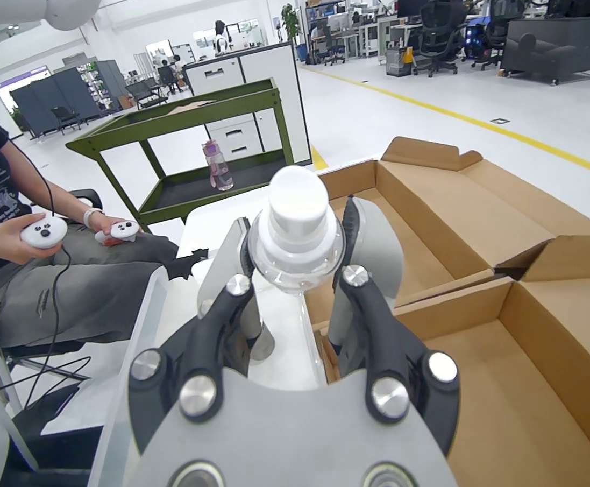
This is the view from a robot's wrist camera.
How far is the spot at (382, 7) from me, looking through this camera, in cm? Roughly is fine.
Approximately 410 cm.
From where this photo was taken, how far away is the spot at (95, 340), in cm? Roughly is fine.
Close to 65 cm.
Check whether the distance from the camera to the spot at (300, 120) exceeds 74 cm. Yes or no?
Yes.
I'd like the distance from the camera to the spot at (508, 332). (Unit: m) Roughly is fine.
The spot at (508, 332) sits about 0.28 m away.
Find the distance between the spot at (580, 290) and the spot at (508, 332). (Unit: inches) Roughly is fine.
It's about 3 in.
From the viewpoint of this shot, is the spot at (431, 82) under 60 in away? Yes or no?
No.
